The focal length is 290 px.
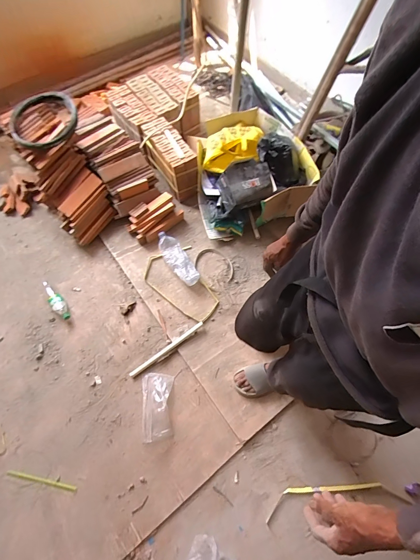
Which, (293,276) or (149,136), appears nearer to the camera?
(293,276)

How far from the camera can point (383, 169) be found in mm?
224

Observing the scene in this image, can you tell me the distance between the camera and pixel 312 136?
1.52m

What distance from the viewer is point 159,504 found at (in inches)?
39.47

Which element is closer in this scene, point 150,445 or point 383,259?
point 383,259

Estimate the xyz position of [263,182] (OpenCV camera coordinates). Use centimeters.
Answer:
(24.0, -43.9, 130.7)

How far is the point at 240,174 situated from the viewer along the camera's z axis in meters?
1.30

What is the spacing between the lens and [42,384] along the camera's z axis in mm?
1163

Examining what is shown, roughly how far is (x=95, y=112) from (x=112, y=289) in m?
1.05

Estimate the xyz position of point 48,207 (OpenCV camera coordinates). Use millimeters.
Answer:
(-826, -373, 1486)

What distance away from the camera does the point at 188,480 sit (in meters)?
1.04

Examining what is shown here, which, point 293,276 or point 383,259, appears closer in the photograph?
point 383,259

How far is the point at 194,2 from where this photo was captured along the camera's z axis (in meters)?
1.70

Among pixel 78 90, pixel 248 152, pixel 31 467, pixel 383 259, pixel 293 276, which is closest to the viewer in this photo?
pixel 383 259

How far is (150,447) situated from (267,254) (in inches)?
33.35

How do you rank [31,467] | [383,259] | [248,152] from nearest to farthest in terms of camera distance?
[383,259] → [31,467] → [248,152]

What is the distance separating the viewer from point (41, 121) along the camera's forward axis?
1311 mm

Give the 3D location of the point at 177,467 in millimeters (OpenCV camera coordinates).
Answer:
(-119, 680, 1055)

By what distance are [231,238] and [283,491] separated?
3.425 ft

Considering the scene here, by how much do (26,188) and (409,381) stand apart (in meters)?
1.74

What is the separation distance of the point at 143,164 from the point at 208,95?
30.59 inches

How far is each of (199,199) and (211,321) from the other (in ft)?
1.94

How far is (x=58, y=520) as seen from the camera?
38.24 inches
